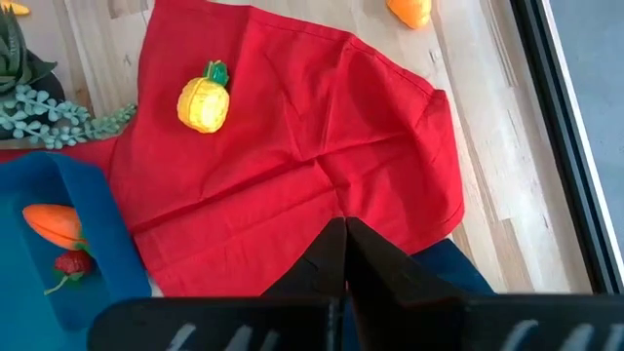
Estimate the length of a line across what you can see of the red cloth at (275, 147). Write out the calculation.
Actual size: about 41.1 cm
Edges: (74, 147), (454, 147)
Apparent size = 454 - 74 = 380 px
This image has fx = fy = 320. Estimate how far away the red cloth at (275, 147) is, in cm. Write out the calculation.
Distance from the camera = focal length * actual size / apparent size = 320 * 41.1 / 380 = 34.6 cm
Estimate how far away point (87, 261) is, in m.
0.328
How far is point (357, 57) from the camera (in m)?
0.351
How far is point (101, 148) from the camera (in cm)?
34.3
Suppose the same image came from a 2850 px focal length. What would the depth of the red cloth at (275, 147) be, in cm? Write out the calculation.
Distance from the camera = focal length * actual size / apparent size = 2850 * 41.1 / 380 = 308.2 cm
